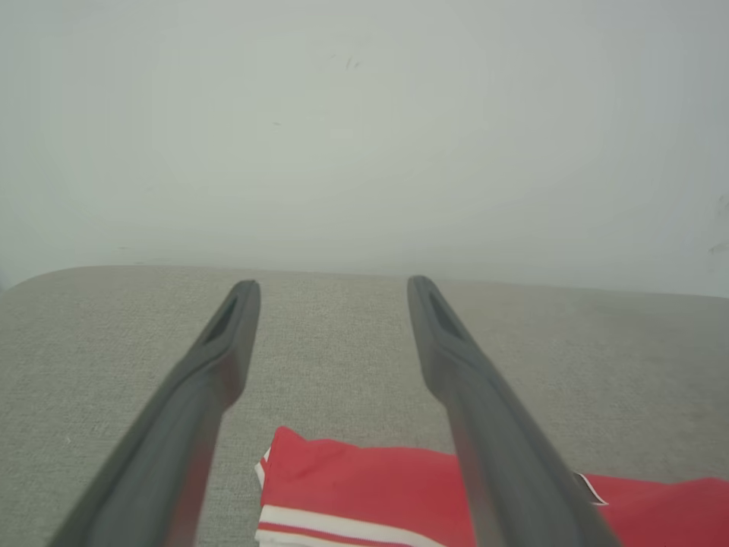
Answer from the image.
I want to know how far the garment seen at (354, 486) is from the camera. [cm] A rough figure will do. Approximately 23 cm.
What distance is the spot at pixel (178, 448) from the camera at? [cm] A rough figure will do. Approximately 6 cm.
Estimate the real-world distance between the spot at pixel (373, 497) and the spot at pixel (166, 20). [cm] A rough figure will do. That's roughly 62 cm.
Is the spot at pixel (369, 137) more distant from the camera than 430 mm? yep
